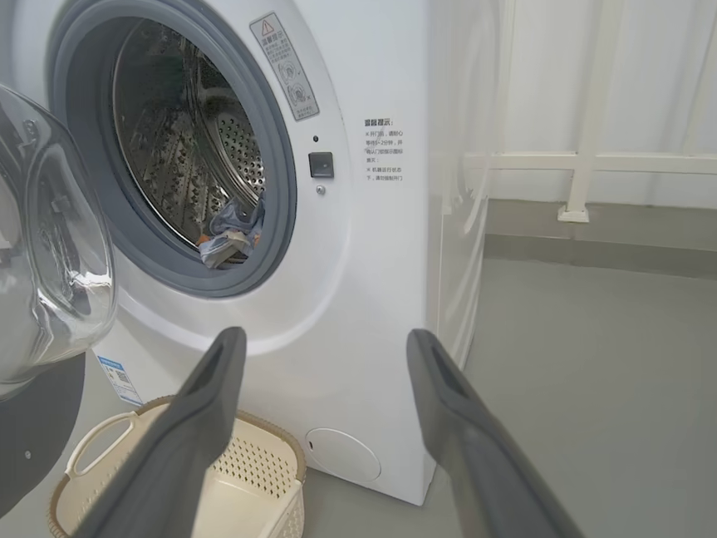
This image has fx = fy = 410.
<question>how much further is pixel x=246, y=477 than pixel x=370, y=302 from the cam
In centimetres, please. Reply in plain English.</question>
<answer>Looks like 17.9 cm.</answer>
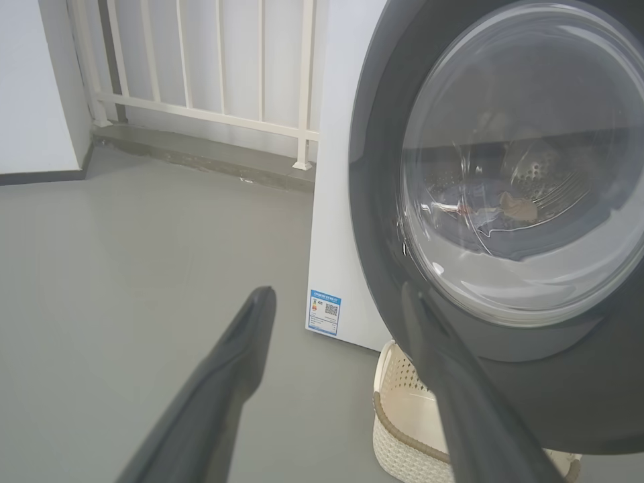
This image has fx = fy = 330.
<question>how much further is pixel x=216, y=160 than pixel x=421, y=62 from the cam
In centimetres, please. Reply in plain English.</question>
<answer>Looks like 103.7 cm.</answer>
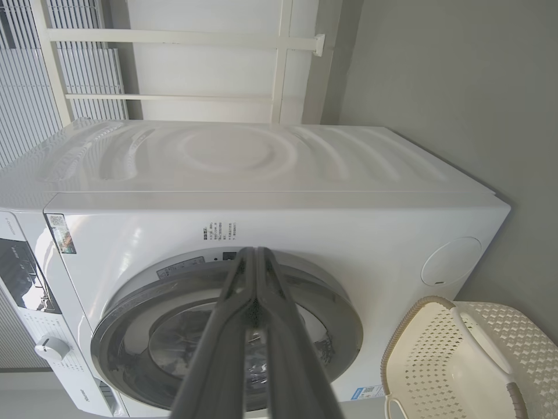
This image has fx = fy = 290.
<question>how much further is pixel x=210, y=78 than pixel x=455, y=105 from the cam
In centimetres, please. Reply in plain English.</question>
<answer>Looks like 61.1 cm.</answer>
